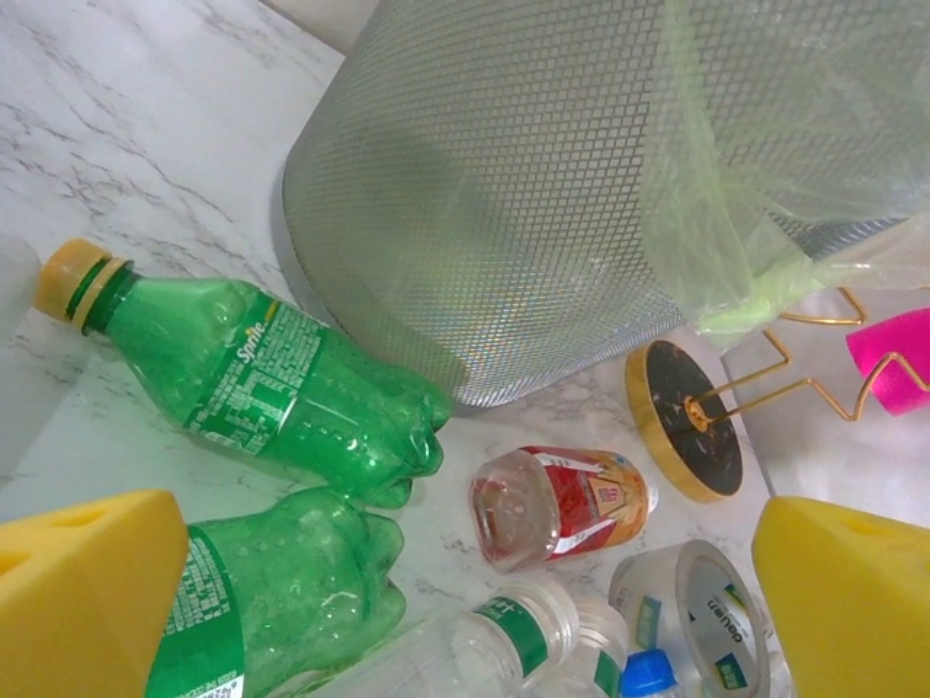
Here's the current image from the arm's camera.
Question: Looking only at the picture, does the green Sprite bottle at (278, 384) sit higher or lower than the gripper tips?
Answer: Higher.

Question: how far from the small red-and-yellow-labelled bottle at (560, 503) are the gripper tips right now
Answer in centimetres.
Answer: 19.3 centimetres.

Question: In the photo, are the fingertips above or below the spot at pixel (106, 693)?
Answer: Above.

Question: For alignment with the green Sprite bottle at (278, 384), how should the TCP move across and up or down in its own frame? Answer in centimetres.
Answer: Left: 7.0 centimetres, then down: 4.1 centimetres.

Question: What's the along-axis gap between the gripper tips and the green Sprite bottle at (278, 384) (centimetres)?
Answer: 10.3 centimetres.

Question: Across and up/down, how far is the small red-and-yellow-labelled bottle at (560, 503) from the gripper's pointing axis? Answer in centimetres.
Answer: Right: 4.4 centimetres, then down: 13.0 centimetres.

